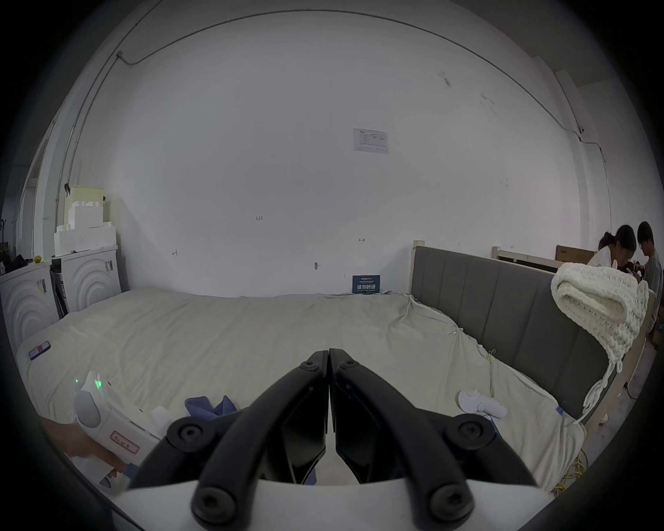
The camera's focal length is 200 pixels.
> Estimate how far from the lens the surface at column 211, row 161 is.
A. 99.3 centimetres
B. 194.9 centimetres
A
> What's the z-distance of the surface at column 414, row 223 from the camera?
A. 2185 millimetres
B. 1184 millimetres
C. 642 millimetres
B
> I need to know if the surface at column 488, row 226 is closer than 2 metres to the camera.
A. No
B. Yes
B
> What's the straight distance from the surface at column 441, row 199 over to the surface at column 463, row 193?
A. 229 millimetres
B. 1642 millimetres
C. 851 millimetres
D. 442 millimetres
A
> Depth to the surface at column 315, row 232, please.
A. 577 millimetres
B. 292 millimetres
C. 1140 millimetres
C
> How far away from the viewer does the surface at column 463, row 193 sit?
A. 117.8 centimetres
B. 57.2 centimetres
A
